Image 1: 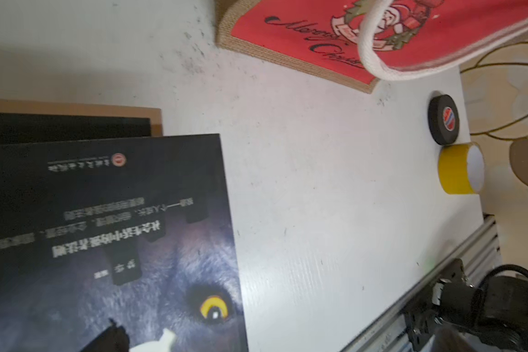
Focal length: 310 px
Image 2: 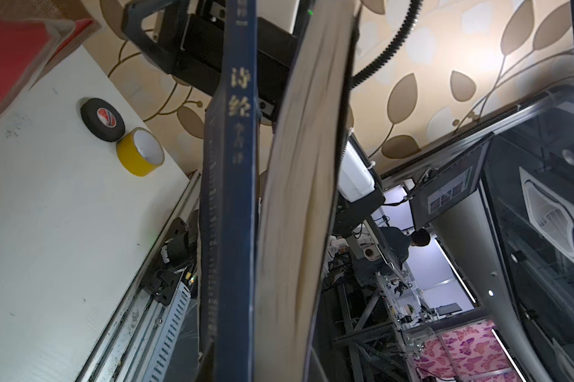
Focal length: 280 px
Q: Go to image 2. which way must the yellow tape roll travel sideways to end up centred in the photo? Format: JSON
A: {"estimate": "right"}
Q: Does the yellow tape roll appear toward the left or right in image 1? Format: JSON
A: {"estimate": "right"}
